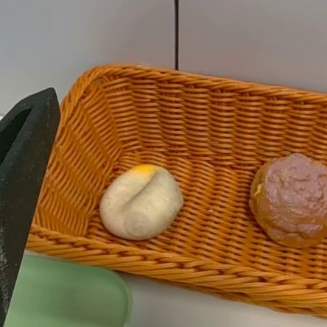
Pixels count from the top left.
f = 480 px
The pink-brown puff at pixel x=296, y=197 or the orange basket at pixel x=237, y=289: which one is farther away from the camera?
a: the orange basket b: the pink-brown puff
b
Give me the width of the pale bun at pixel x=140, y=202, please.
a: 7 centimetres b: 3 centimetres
a
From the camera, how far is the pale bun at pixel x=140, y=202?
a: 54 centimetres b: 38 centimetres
b
